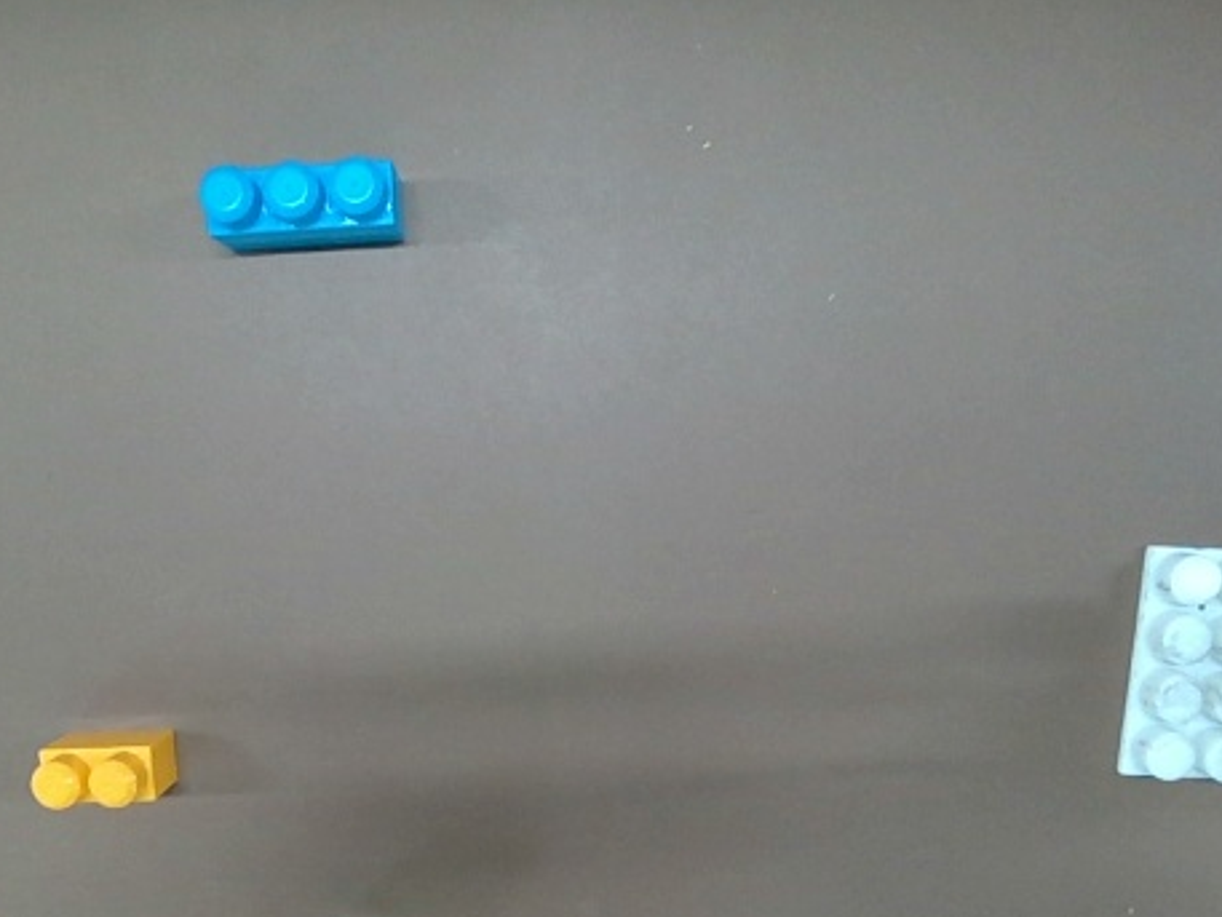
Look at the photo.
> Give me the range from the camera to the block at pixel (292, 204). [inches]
19.5 in
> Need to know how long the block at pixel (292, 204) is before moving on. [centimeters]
9.4 cm
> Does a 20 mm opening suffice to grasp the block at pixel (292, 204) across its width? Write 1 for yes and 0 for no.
0
